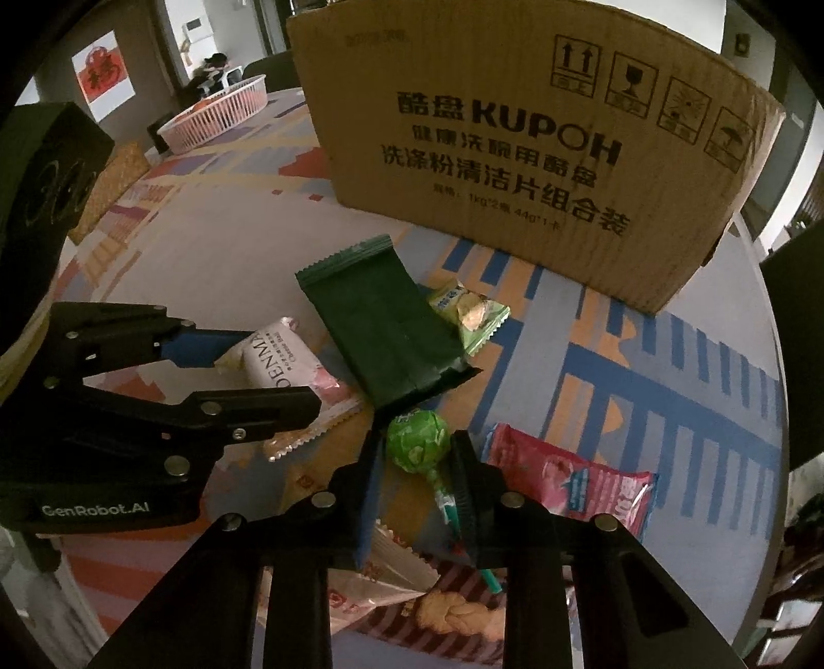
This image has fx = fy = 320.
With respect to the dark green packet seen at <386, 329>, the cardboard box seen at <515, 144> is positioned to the right in the frame.
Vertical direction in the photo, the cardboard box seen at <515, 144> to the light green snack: down.
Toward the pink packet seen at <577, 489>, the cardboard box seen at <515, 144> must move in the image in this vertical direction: down.
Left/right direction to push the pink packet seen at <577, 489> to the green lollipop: left.
